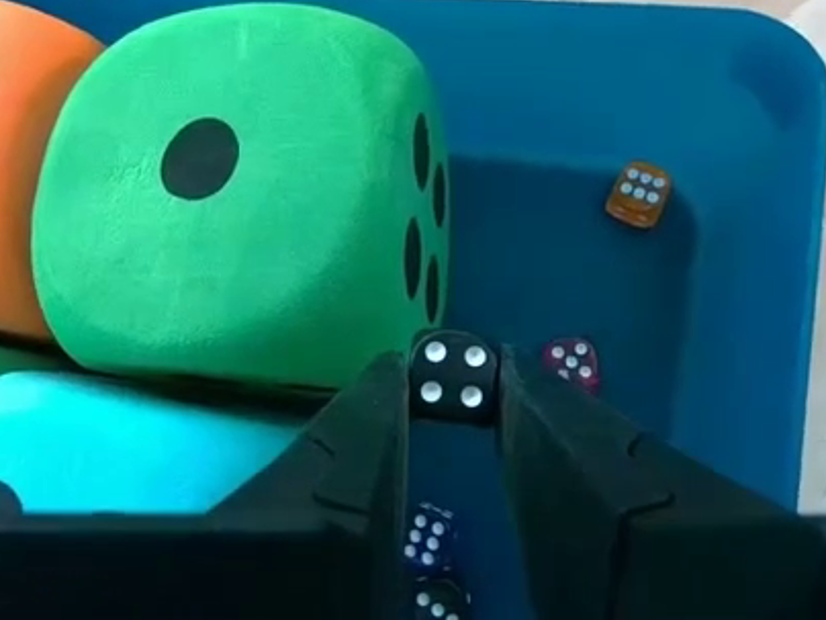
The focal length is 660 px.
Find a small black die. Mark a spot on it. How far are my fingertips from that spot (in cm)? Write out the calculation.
Where the fingertips would meet: pixel (453, 373), depth ≈ 11.0 cm
Small black die: pixel (454, 377), depth ≈ 9.9 cm
Ahead = object depth - fingertip depth = 9.9 - 11.0 = -1.1 cm
Right of the fingertips ≈ -0.1 cm
Down from the fingertips ≈ -0.1 cm
Total distance = √(ahead² + right² + down²) = √((-1.1)² + (-0.1)² + (-0.1)²) = 1.1 cm
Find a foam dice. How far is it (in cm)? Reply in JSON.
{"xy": [244, 191], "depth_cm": 12.8}
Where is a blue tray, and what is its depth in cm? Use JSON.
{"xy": [767, 150], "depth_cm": 14.6}
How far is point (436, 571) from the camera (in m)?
0.172
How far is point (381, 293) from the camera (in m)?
0.132
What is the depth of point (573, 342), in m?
0.177
